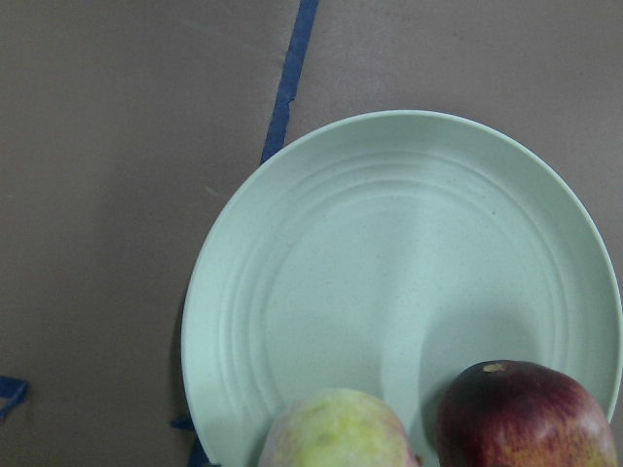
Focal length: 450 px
The distance from the camera to the surface at (507, 230) is 25.5 cm.
Along the camera's viewing axis, the surface at (195, 226) is 23.9 cm out.
From the viewpoint of this photo, the surface at (259, 375) is 22.6 cm away.
Measured from the camera, the surface at (371, 61) is 25.9 cm away.
In camera coordinates, the surface at (343, 144) has a depth of 22.9 cm.
The depth at the surface at (138, 344) is 23.1 cm.
